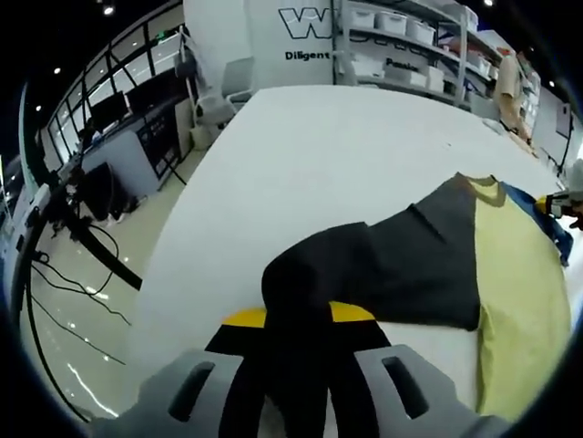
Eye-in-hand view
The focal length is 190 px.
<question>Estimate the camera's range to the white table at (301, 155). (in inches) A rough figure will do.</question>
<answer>11 inches.</answer>
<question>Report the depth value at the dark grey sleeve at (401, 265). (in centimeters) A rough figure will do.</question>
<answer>14 centimeters.</answer>
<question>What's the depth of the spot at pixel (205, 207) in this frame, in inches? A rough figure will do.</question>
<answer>8 inches.</answer>
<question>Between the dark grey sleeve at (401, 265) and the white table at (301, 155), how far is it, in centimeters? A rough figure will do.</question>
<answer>21 centimeters.</answer>
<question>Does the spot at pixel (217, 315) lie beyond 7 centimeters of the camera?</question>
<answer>Yes.</answer>
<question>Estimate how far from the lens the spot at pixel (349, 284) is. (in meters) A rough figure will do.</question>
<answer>0.13 meters.</answer>
